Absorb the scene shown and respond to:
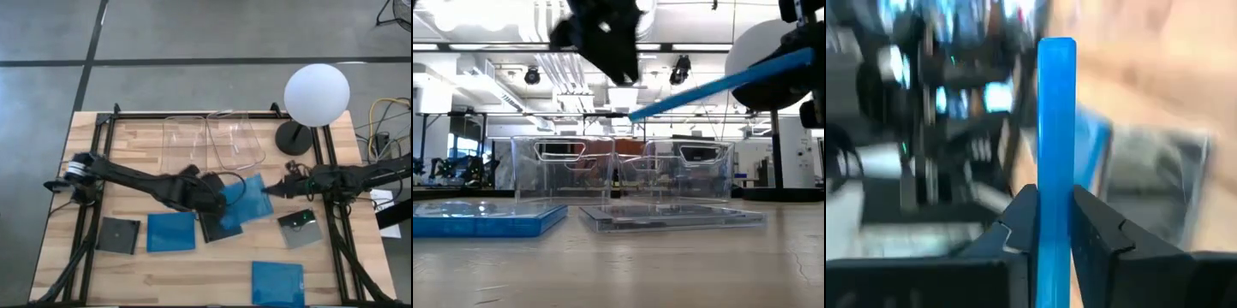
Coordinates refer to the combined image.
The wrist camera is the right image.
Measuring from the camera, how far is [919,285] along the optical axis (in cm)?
3.6

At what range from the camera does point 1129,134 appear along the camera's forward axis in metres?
0.335

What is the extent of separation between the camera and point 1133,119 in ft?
1.092

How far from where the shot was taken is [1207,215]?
234mm

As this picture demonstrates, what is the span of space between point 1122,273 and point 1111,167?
0.308 m

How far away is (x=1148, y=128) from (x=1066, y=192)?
0.244 metres

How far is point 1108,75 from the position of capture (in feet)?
1.277

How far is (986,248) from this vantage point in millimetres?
61

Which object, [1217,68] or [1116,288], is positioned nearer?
[1116,288]

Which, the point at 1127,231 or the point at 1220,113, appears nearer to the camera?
the point at 1127,231

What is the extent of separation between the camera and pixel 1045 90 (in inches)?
3.69

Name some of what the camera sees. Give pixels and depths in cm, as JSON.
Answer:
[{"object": "blue jewel case", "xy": [1057, 120], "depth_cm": 9.5}]

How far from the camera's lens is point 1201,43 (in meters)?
0.252

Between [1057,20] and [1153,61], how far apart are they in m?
0.326

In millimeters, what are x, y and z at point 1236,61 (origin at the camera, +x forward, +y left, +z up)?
(221, -164, 74)

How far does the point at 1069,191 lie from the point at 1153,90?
25.6 centimetres

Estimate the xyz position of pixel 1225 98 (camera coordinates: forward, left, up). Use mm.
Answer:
(230, -161, 46)

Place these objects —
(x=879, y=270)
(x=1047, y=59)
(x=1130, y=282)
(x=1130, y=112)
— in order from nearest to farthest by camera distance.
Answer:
(x=879, y=270) → (x=1130, y=282) → (x=1047, y=59) → (x=1130, y=112)
